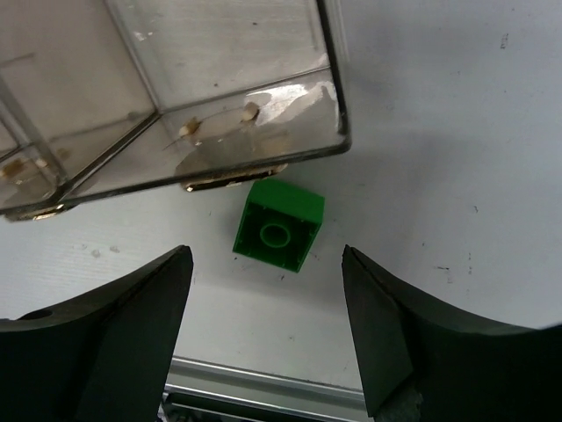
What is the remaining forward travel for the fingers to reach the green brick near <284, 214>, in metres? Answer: 0.011 metres.
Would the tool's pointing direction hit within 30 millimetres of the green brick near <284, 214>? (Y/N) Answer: Y.
